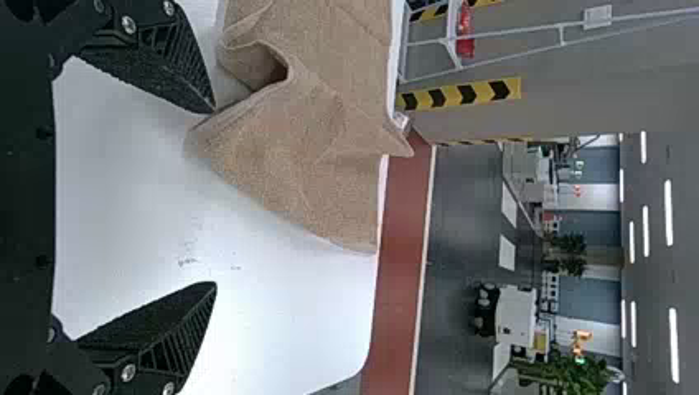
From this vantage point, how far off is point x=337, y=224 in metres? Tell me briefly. Maybe 0.44 m.
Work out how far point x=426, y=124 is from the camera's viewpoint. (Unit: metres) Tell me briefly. Depth: 2.61 m.
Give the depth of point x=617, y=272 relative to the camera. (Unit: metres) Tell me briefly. Roughly 11.88 m from the viewpoint.
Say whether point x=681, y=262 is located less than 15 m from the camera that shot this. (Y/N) Y.
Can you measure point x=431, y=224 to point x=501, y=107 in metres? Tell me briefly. Around 1.27 m, point to point.
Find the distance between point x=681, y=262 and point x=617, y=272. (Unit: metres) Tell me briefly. Approximately 6.77 m.
